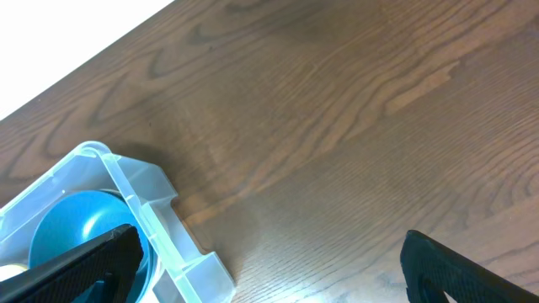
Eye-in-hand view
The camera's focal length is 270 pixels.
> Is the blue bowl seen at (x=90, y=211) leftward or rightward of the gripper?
left
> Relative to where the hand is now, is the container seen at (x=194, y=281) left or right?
left
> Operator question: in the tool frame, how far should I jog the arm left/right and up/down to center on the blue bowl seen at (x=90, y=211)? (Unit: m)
0.257 left and 0.172 down
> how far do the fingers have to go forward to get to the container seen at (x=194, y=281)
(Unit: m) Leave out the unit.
0.150
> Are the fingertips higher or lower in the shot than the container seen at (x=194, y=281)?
higher
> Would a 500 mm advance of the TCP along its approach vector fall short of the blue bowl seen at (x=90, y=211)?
no
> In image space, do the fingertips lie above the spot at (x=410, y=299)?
yes
